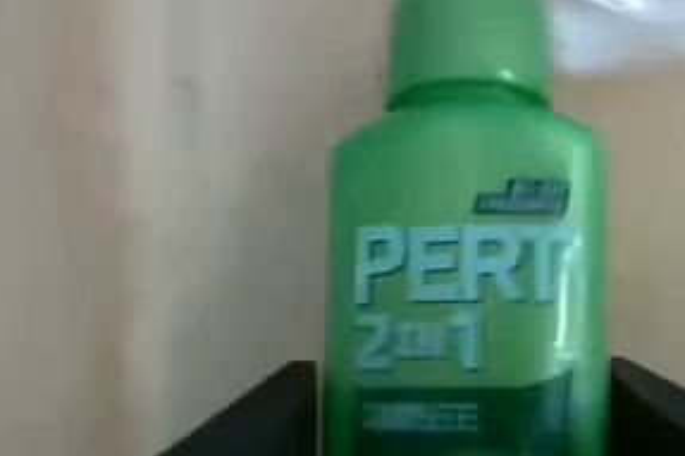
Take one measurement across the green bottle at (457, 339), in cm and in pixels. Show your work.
Real size ≈ 3.1 cm
Edges: (329, 337), (606, 343)
Size in the image = sqrt((606 - 329)^2 + (343 - 337)^2) = 277 px
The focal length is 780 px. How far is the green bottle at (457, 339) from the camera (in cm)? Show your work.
Distance = focal length * real size / size in the image = 780 * 3.1 / 277 = 8.7 cm
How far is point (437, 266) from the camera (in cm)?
8.7
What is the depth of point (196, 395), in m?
0.118
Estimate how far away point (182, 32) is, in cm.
12.7
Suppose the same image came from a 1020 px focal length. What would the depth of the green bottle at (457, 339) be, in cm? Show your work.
Distance = focal length * real size / size in the image = 1020 * 3.1 / 277 = 11.4 cm
